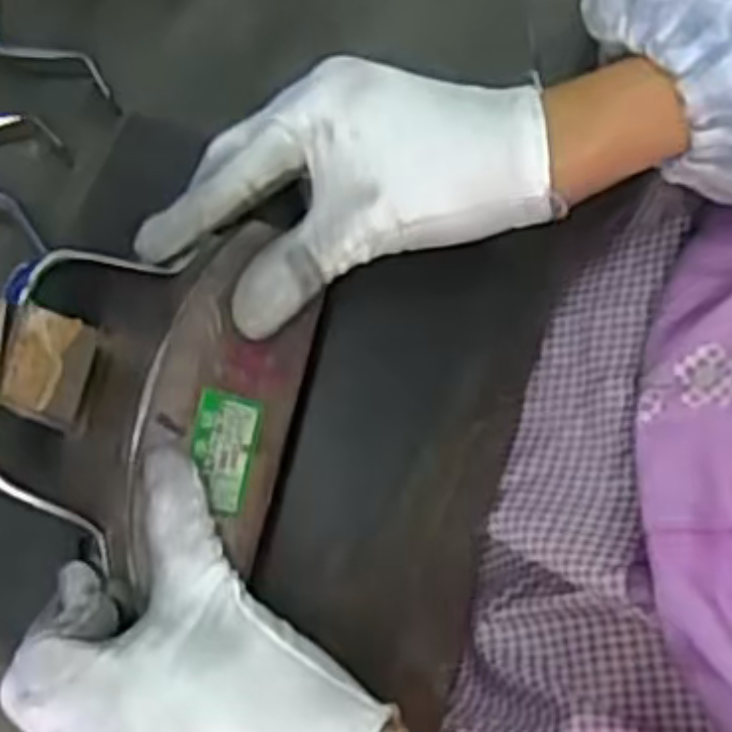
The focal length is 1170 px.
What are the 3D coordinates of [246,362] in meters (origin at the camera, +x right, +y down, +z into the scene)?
(-0.041, -0.001, 0.396)

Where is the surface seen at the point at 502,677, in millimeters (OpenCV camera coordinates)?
(59, 135, 512)

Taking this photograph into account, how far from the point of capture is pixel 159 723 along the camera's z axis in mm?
333

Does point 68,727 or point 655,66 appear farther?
point 655,66

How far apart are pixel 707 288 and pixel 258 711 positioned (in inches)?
9.09

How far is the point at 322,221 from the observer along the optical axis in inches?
15.19

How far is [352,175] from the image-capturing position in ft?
1.254

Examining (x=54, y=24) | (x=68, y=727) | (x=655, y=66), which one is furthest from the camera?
(x=54, y=24)

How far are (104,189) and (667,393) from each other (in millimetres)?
232

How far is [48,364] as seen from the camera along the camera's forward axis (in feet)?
1.147

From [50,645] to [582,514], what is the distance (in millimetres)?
229

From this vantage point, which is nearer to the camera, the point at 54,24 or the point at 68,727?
the point at 68,727

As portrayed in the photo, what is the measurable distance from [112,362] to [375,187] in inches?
4.23

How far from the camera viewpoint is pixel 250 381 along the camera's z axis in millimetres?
397

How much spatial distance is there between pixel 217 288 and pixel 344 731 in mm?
147

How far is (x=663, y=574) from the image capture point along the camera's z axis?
408 millimetres

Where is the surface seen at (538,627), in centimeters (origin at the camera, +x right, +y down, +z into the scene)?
(7.4, 11.2, 50.8)

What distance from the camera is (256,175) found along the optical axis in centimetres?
39.4

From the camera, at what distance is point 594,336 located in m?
0.525

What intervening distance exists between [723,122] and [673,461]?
121 mm

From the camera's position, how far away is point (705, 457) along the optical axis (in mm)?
425

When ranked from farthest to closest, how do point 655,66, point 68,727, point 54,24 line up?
1. point 54,24
2. point 655,66
3. point 68,727
